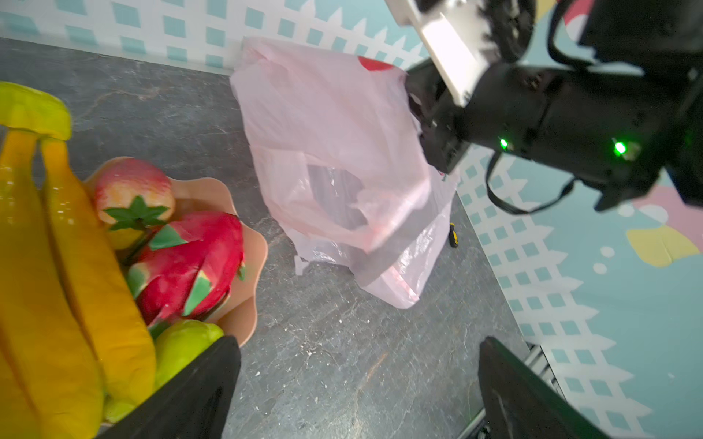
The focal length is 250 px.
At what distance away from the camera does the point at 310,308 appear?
0.384 m

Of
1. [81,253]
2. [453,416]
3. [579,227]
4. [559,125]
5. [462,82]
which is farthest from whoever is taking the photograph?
[579,227]

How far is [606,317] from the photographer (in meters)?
0.522

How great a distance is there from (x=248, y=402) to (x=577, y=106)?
0.414m

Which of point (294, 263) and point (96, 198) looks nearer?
point (96, 198)

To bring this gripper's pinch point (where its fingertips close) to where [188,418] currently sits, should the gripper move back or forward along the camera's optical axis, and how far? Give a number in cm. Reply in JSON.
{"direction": "back", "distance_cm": 2.5}

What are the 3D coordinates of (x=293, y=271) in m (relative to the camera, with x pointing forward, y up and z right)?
(0.392, -0.088, -0.100)

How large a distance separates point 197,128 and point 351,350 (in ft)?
1.382

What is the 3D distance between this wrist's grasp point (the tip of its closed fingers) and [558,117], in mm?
171

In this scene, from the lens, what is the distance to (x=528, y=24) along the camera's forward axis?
14.7cm

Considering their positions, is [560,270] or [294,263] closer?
[294,263]

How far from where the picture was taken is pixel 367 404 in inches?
14.58

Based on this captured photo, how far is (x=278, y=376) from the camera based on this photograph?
328 mm

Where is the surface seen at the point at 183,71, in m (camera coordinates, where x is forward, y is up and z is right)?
(0.429, 0.230, -0.303)

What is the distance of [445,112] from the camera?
0.602 feet

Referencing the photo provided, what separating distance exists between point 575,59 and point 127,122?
512mm

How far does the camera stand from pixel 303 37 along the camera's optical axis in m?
0.505

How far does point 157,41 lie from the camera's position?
0.423m

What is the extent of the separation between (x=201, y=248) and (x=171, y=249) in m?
0.025

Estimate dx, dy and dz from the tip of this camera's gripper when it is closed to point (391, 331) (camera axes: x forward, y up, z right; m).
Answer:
(0.343, -0.148, 0.064)

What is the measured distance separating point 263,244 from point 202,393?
0.835 feet

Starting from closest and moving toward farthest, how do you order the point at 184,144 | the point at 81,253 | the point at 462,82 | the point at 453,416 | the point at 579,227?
the point at 462,82, the point at 81,253, the point at 184,144, the point at 453,416, the point at 579,227

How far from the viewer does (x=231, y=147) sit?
42.1 centimetres

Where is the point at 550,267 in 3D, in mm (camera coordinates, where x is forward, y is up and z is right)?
(593, -127, 470)

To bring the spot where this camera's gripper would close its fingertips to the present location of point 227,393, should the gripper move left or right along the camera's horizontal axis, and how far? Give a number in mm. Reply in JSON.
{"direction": "left", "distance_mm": 45}

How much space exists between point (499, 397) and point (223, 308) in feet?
1.000

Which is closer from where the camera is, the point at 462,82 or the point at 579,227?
the point at 462,82
